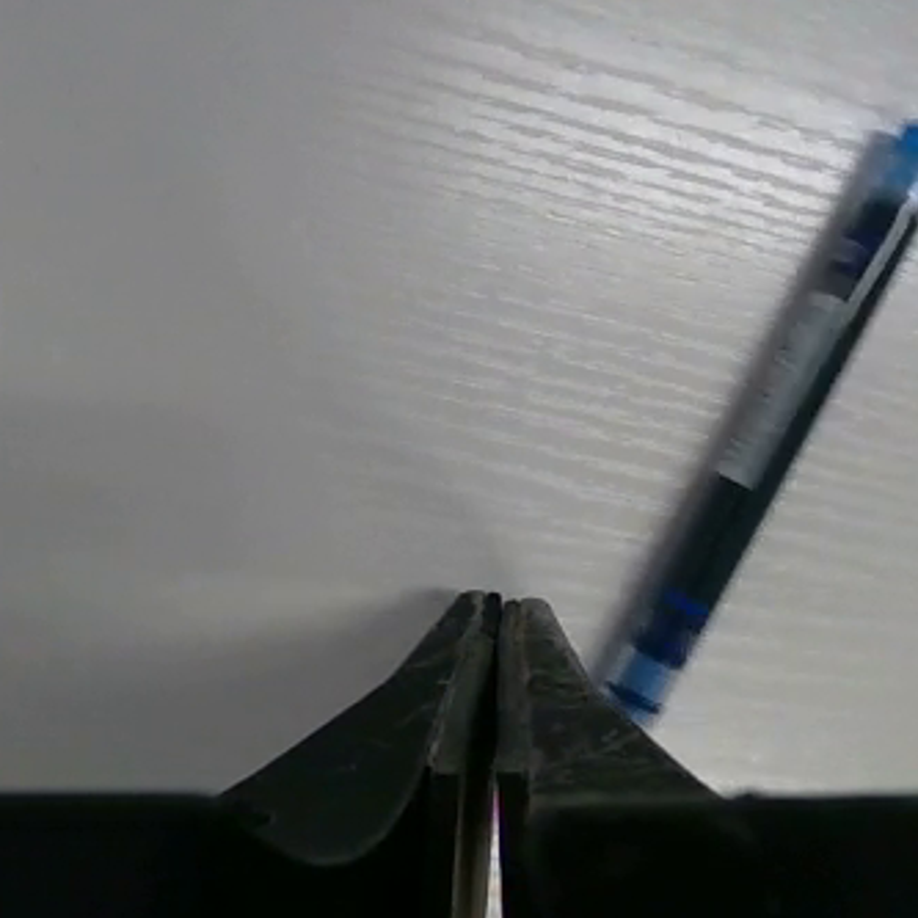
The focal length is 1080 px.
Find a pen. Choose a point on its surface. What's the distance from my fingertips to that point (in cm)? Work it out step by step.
Where the fingertips would meet: at (497, 616), depth ≈ 14.9 cm
Pen: at (908, 164), depth ≈ 16.0 cm
Forward = object depth − fingertip depth = 16.0 − 14.9 = 1.1 cm
Right of the fingertips ≈ 6.1 cm
Down from the fingertips ≈ -6.6 cm
Distance = √(forward² + right² + down²) = √(1.1² + 6.1² + (-6.6)²) = 9.1 cm
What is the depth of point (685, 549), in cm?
16.0
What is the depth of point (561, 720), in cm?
9.6
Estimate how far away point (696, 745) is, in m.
0.17
